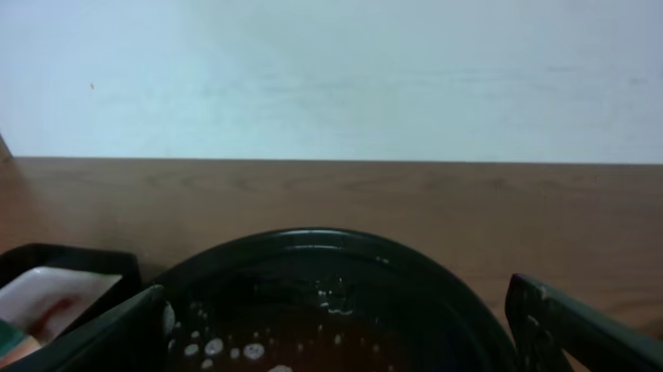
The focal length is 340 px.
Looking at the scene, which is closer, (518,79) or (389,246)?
(389,246)

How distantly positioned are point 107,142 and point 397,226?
672mm

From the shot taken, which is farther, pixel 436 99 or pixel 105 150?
pixel 105 150

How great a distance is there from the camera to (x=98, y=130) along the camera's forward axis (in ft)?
2.398

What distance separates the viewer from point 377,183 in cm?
56.1

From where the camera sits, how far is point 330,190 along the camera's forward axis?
55.0 cm

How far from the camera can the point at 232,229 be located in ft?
1.537

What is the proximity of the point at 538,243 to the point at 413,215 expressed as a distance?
150 mm

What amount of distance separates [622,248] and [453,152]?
287 millimetres

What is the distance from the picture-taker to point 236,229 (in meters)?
0.468

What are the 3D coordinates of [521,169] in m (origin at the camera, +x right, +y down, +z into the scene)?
(0.321, -0.028, 0.571)

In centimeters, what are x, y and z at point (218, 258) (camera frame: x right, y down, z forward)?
(-12.8, 8.3, 38.4)

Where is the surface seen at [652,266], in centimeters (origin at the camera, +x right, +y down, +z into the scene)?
(33.2, 8.3, 35.0)

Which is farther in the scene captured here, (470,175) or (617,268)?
(470,175)

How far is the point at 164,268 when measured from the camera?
40.1 cm

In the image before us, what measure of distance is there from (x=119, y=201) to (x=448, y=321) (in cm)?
54.4

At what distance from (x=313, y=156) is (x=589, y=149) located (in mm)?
474

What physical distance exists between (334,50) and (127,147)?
19.92 inches

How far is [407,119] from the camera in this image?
23.49 inches

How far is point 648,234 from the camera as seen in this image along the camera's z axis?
395 mm

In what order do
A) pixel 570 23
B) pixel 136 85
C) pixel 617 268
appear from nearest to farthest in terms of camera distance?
pixel 617 268 < pixel 570 23 < pixel 136 85

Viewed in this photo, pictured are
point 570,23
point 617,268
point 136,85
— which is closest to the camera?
point 617,268

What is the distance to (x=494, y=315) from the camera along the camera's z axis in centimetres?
31.0
